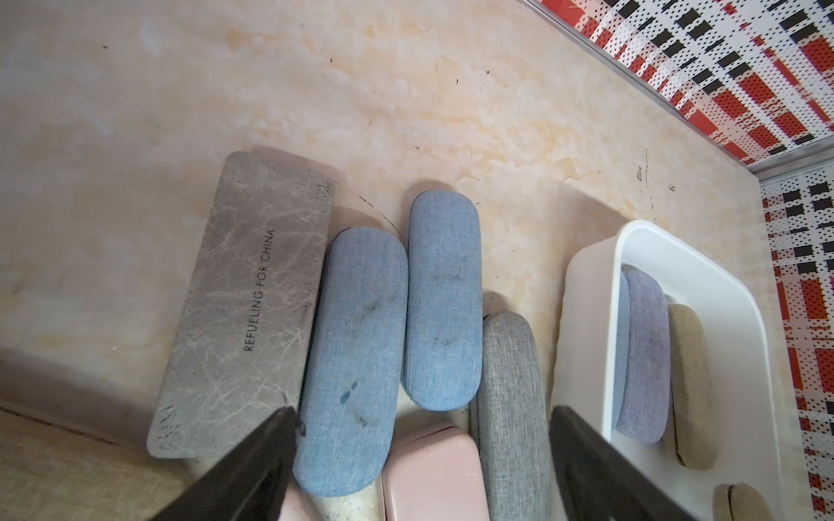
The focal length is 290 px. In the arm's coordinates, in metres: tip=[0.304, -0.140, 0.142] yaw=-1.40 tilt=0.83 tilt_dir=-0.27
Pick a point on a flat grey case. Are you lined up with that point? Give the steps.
Flat grey case: pixel (253, 306)
Where the gripper would land, going straight down: (355, 385)
Error right in the picture ≈ -0.060 m
Error up in the picture ≈ 0.042 m
Picture right, in the arm's axes = (cos(yaw), sin(yaw)) = (cos(-1.40), sin(-1.40)) = (0.170, -0.985)
Picture up, in the arm's axes = (-sin(yaw), cos(yaw)) = (0.985, 0.170)
Move = error right × picture right + error up × picture up = -0.060 × (0.170, -0.985) + 0.042 × (0.985, 0.170) = (0.031, 0.066) m
New position = tip + move = (0.304, -0.140) + (0.031, 0.066) = (0.335, -0.074) m
Length of the move = √(0.031² + 0.066²) = 0.073 m
Lined up (within 0.02 m)? 0.073 ≥ 0.02, so no
